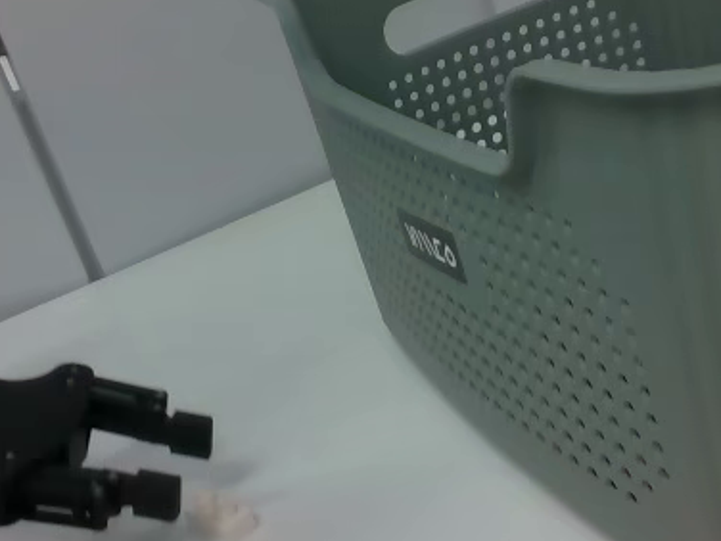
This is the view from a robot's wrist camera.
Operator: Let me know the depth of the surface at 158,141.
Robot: about 84.6 cm
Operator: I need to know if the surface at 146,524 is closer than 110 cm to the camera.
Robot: yes
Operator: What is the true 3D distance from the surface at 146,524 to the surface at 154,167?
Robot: about 36.3 cm
